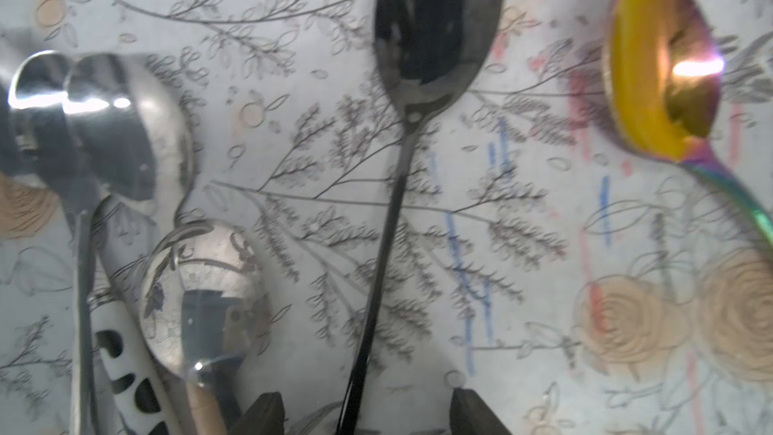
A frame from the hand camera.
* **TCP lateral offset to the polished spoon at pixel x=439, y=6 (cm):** 2.2 to the right
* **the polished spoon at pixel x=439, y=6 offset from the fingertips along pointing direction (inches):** 1.7
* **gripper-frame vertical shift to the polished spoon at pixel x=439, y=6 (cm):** 10.3 up
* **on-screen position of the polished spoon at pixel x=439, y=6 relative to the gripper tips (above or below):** above
